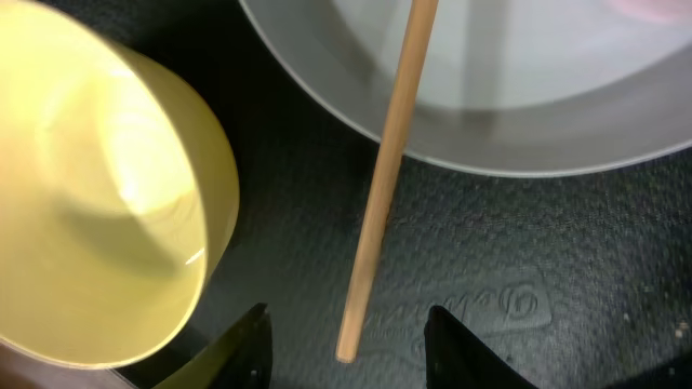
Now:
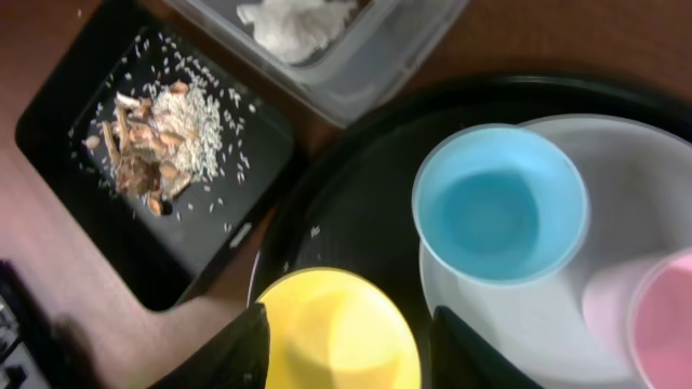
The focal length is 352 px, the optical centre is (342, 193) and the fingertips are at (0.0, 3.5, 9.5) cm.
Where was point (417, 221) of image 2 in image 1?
out of view
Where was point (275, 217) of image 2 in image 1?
out of view
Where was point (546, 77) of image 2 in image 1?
out of view
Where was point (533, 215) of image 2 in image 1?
out of view
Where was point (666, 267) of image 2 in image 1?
out of view
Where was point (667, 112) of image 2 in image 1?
out of view
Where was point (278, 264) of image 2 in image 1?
out of view
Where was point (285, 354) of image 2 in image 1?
[60, 212]
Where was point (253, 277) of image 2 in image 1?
out of view
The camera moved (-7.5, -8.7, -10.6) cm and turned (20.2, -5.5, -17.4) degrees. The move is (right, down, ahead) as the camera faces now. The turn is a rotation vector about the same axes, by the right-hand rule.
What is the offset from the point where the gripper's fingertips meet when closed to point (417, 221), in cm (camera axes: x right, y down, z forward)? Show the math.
In image 1: out of view, so can't triangulate
Depth by eye ≈ 19.2 cm
Right of the camera = (x - centre x) × depth / focal length = (417 - 342) × 19.2 / 352 = 4.1 cm
Down from the camera = (y - centre y) × depth / focal length = (221 - 193) × 19.2 / 352 = 1.5 cm
From the fingertips = (right, down, depth) - fingertips = (4.1, 1.5, 19.2) - (0.0, 3.5, 9.5) = (4.1, -2.0, 9.7) cm
If I closed now, would that point be between the fingertips? no
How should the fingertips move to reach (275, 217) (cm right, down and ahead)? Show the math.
In image 1: out of view, so can't triangulate
Depth by eye ≈ 28.0 cm
Right of the camera = (x - centre x) × depth / focal length = (275 - 342) × 28.0 / 352 = -5.3 cm
Down from the camera = (y - centre y) × depth / focal length = (217 - 193) × 28.0 / 352 = 1.9 cm
From the fingertips = (right, down, depth) - fingertips = (-5.3, 1.9, 28.0) - (0.0, 3.5, 9.5) = (-5.3, -1.6, 18.5) cm
If I closed now, would that point be between the fingertips? no
